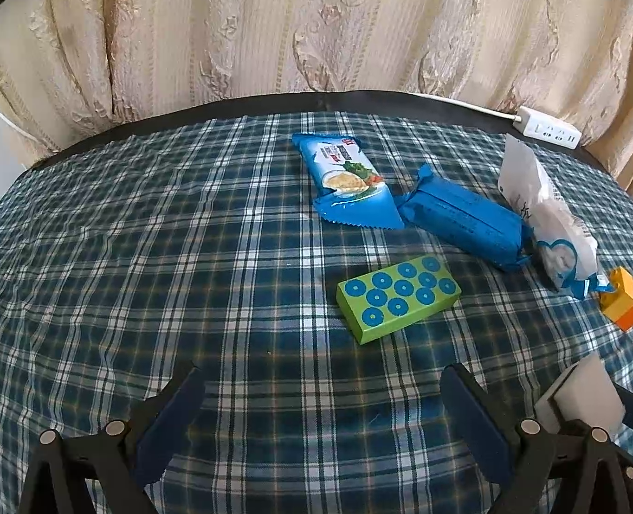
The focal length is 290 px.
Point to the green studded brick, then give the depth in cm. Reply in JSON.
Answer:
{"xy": [397, 298], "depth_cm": 13.1}

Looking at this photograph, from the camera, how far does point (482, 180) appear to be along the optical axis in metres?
0.232

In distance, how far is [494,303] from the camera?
146mm

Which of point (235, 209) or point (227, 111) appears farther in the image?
point (227, 111)

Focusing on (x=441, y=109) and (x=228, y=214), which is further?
(x=441, y=109)

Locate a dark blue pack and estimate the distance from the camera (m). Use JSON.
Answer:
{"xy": [461, 221], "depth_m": 0.160}

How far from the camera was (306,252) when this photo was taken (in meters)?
0.168

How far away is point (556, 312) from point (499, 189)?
12.5 cm

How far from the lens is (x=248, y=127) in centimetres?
28.2

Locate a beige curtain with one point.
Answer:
(322,27)

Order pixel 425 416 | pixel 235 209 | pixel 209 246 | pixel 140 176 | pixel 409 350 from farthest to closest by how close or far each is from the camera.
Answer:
pixel 140 176 > pixel 235 209 > pixel 209 246 > pixel 409 350 > pixel 425 416

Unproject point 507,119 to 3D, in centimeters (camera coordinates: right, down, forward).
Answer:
(31.0, -23.7, 35.7)

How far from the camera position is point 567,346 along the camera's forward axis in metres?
0.123

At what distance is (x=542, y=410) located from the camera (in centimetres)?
9.6

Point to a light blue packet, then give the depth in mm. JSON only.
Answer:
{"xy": [348, 182], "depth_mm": 179}

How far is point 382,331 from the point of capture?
4.97 inches

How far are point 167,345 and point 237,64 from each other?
0.343 m

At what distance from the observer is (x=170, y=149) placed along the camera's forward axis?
262 millimetres

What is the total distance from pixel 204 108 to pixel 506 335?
406 mm

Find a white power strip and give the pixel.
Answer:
[550, 133]

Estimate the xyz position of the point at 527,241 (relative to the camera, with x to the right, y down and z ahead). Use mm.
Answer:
(164, -16, 180)

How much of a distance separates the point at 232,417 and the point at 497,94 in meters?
0.521
